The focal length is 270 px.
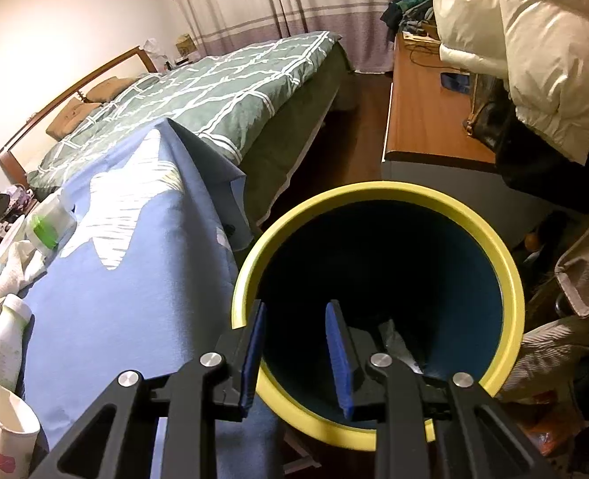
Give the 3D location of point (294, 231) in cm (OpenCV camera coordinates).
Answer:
(0.0, -0.8, 26.4)

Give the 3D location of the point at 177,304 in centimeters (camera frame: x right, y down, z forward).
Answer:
(-8.0, 4.5, 17.2)

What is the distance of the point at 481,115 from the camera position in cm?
42.6

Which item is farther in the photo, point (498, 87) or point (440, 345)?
point (498, 87)

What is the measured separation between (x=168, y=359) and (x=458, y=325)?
10.73 inches

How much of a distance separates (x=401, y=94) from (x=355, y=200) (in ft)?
2.04

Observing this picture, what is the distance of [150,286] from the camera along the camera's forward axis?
7.26 inches

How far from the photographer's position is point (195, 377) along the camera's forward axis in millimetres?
70

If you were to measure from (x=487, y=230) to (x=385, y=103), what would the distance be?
2.11 m

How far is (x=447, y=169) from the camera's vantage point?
470mm

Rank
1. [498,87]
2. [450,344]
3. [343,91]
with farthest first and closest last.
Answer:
[343,91]
[498,87]
[450,344]

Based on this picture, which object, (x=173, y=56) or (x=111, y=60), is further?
(x=173, y=56)

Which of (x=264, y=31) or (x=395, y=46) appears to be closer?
(x=395, y=46)

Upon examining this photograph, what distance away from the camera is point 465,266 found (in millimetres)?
230

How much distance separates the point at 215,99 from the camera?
0.94 m

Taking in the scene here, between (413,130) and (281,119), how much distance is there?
62.9cm

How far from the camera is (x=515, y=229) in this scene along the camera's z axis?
485mm

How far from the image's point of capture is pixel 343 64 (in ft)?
5.62

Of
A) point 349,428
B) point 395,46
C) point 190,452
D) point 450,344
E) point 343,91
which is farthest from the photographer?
point 343,91

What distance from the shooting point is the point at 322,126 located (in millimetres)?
1849

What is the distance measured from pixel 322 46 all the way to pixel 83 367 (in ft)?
6.09

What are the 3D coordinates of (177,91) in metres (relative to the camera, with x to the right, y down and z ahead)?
(-0.707, -0.898, 1.360)

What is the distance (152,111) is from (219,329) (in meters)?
1.46
